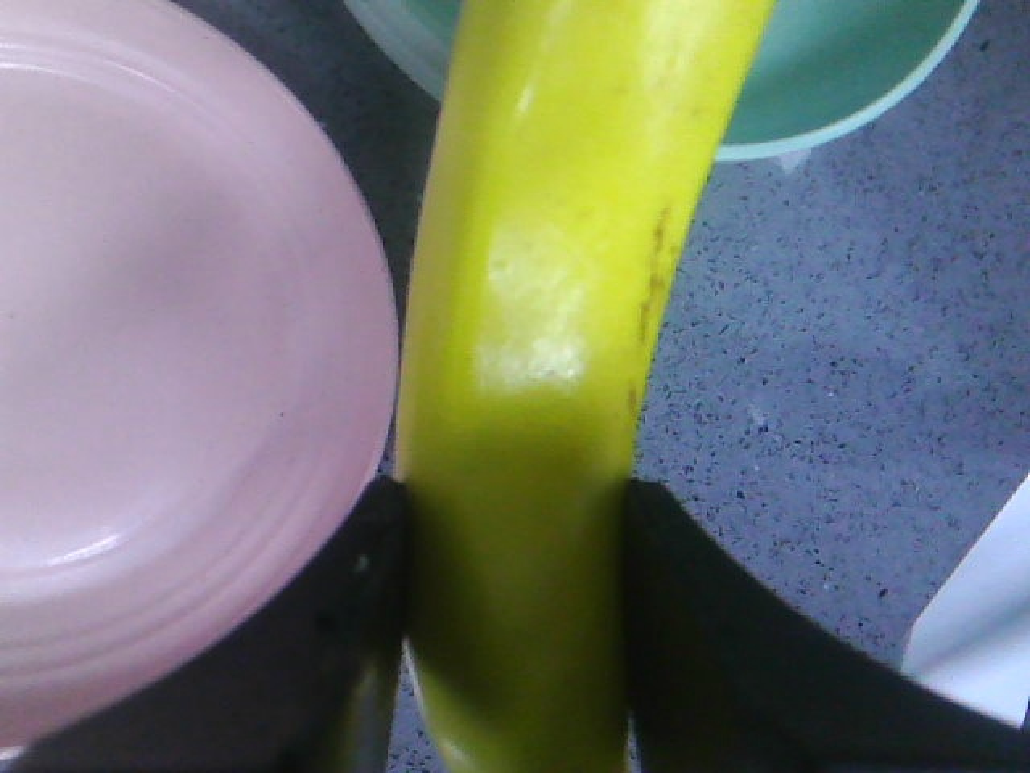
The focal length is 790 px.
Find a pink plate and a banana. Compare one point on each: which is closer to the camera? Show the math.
Pink plate: pixel (198, 322), depth ≈ 22.3 cm
Banana: pixel (588, 108), depth ≈ 9.8 cm
Compare the depths: 9.8 < 22.3
Answer: banana
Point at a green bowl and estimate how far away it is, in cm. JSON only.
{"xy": [839, 60], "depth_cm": 22.3}
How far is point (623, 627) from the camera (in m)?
0.075
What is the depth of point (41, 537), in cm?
21.1
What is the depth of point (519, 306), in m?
0.102
